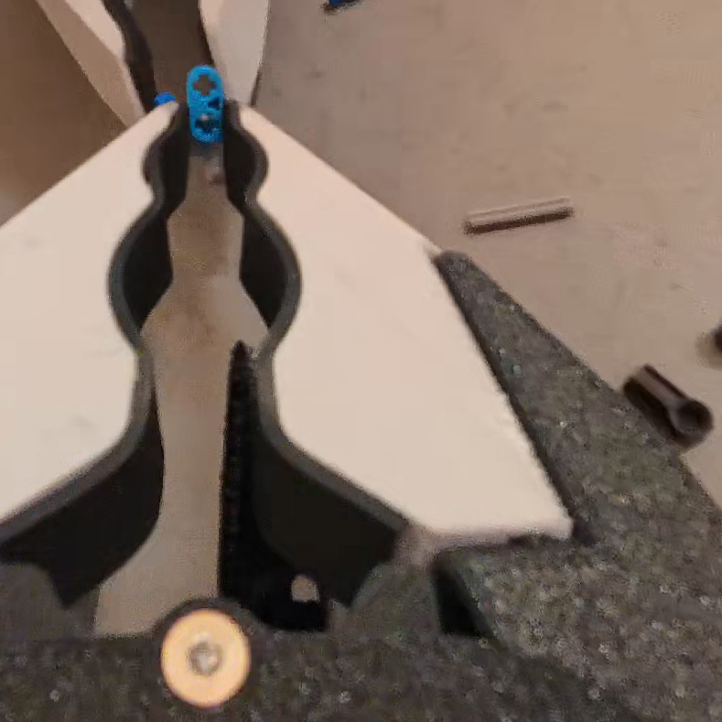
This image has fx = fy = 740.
Input: If you measured straight from pixel <122, 380> to pixel <141, 394> with a ruler, what would you get in m?
Output: approx. 0.003 m
Input: If you measured straight from pixel <173, 638> to pixel <394, 410> with a ruler, what would you get in m?
Output: approx. 0.032 m
Input: If you measured straight from pixel <387, 117> to pixel <374, 410> with a ruler, what would you get in m?
Output: approx. 0.144 m
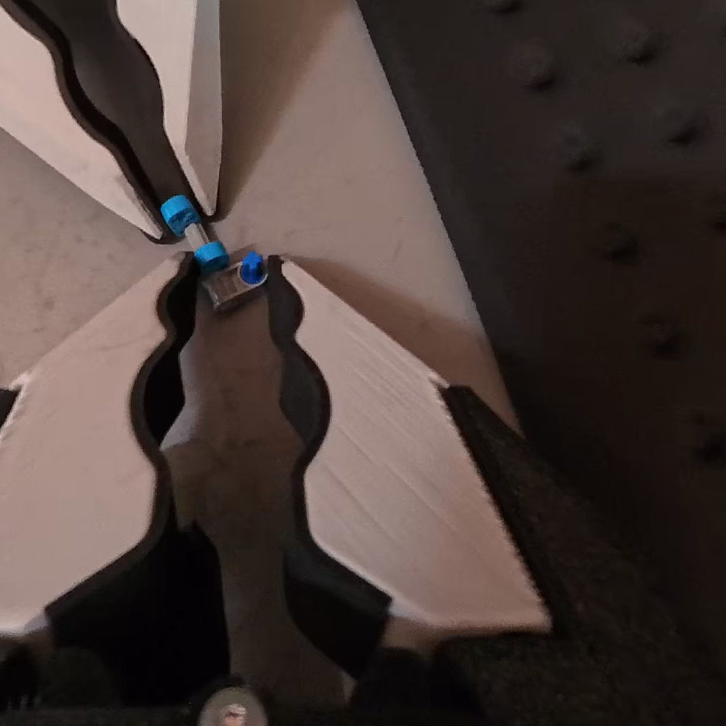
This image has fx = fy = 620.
Input: If you measured straight from pixel <611, 152> to the small grey connector at <226, 287> with a ruler, what would you get in m?
Output: approx. 0.092 m
Input: If you measured straight from pixel <414, 633> to pixel <288, 678> with a ruler, what would you get in m?
Output: approx. 0.083 m
Input: If you measured straight from pixel <538, 300> to pixel <540, 80> with a ruler, what would you get in m?
Output: approx. 0.052 m
